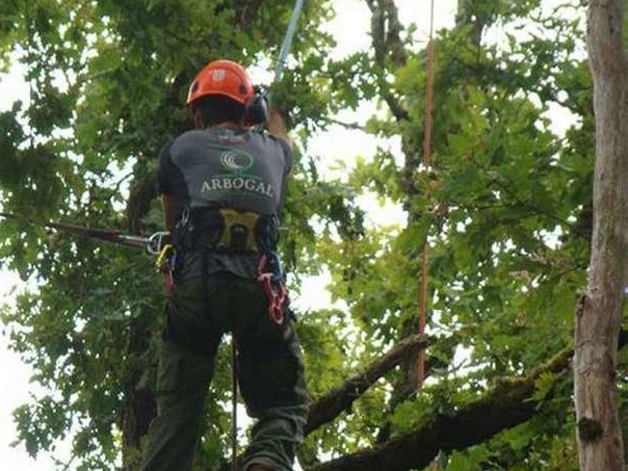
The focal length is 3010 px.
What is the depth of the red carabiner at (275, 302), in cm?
1243.0
